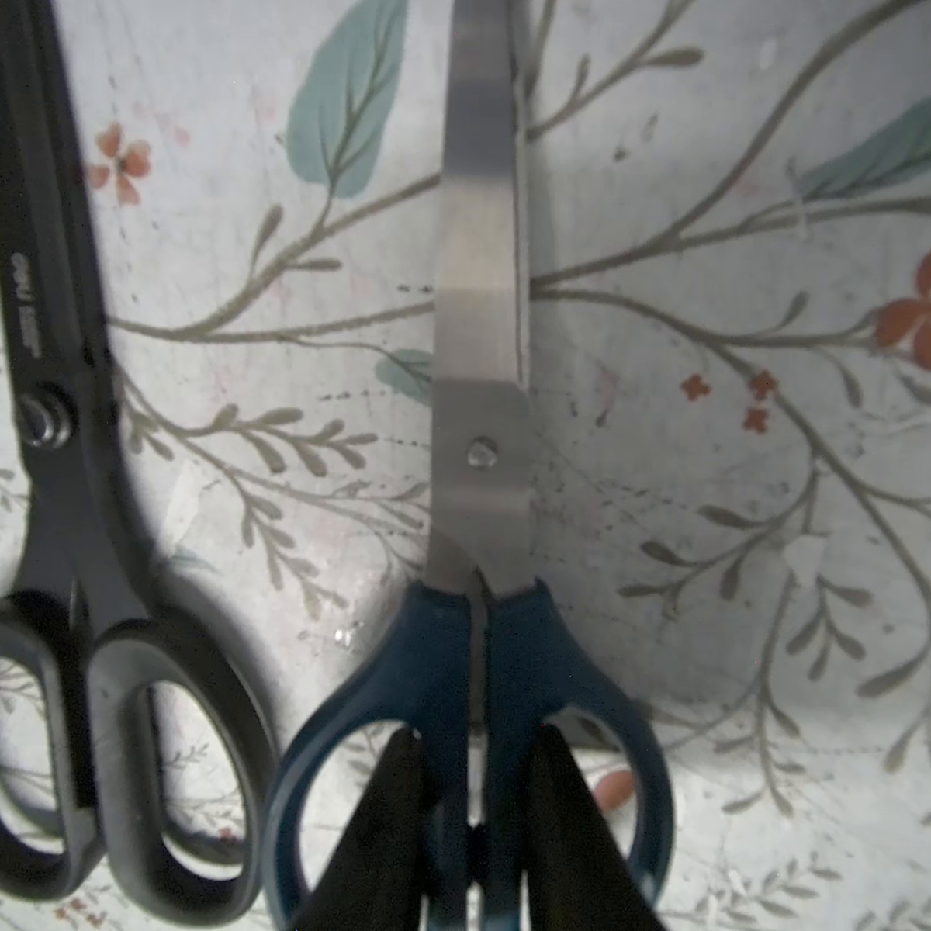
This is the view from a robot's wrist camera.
(1) Seen from the camera, does reaching the long black scissors at (82, 625) from its left put the hand between the dark-blue scissors at (408, 687) and the long black scissors at (82, 625)?
Solution: No.
(2) After mirroring the image top-to-bottom, on which side of the gripper, left or right, would the long black scissors at (82, 625) sit?
Solution: Left.
